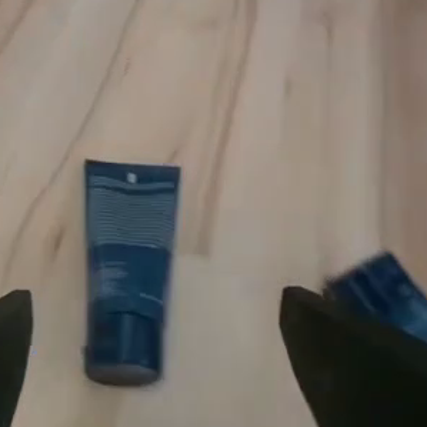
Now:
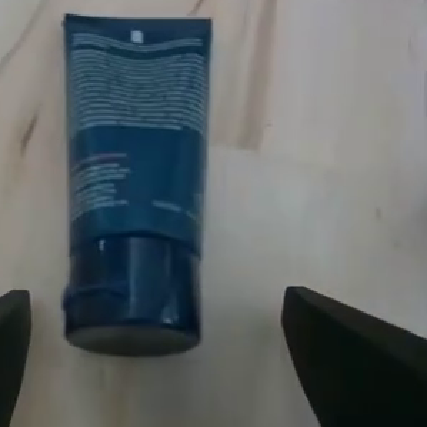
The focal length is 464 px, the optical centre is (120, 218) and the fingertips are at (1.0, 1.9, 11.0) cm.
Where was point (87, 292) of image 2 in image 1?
[97, 345]
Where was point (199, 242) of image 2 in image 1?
[165, 317]
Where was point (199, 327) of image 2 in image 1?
[161, 368]
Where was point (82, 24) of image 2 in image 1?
[97, 167]
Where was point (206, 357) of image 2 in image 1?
[167, 389]
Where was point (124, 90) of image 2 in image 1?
[123, 221]
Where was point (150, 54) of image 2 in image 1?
[140, 192]
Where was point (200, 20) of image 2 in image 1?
[173, 168]
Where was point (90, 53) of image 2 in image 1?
[102, 191]
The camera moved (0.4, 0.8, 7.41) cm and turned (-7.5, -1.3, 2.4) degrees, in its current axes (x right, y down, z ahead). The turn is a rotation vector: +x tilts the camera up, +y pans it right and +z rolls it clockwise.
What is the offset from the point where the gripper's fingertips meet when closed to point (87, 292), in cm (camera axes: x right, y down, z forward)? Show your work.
Same point in image 1: (97, 345)
Lens distortion: small
Corrected for the turn = (97, 345) rotated by (7.5, 1.3, -2.4) degrees = (112, 282)
Disparity in x = 112 - 87 = 25 px
Pixels from centre = 112 - 120 = -8 px
Depth = (focal length * move right - pixels from centre * move ahead) / disparity = (464 * 0.4 - (-8) * 7.41) / 25 = (185.6 - (-59.28)) / 25 = 244.88 / 25 = 9.8 cm
Right of the camera = (x - centre x) * depth / focal length = (87 - 120) * 9.8 / 464 = -0.7 cm
Down from the camera = (y - centre y) * depth / focal length = (292 - 218) * 9.8 / 464 = 1.6 cm
From the fingertips = (right, down, depth) - fingertips = (-0.7, 1.6, 9.8) - (1.0, 1.9, 11.0) = (-1.7, -0.3, -1.2) cm
If I closed now, would that point be between the fingertips? yes
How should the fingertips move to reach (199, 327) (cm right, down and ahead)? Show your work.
Same point in image 1: (161, 368)
Lens distortion: small
Corrected for the turn = (161, 368) rotated by (7.5, 1.3, -2.4) degrees = (175, 302)
Disparity in y = 302 - 327 = -25 px
Pixels from centre = 302 - 218 = 84 px
Depth = (focal length * move down - pixels from centre * move ahead) / disparity = (464 * 0.8 - 84 * 7.41) / (-25) = (371.2 - 622.44) / (-25) = -251.24 / (-25) = 10.0 cm
Right of the camera = (x - centre x) * depth / focal length = (199 - 120) * 10.0 / 464 = 1.7 cm
Down from the camera = (y - centre y) * depth / focal length = (327 - 218) * 10.0 / 464 = 2.3 cm
From the fingertips = (right, down, depth) - fingertips = (1.7, 2.3, 10.0) - (1.0, 1.9, 11.0) = (0.7, 0.4, -1.0) cm
If I closed now, would that point be between the fingertips? yes
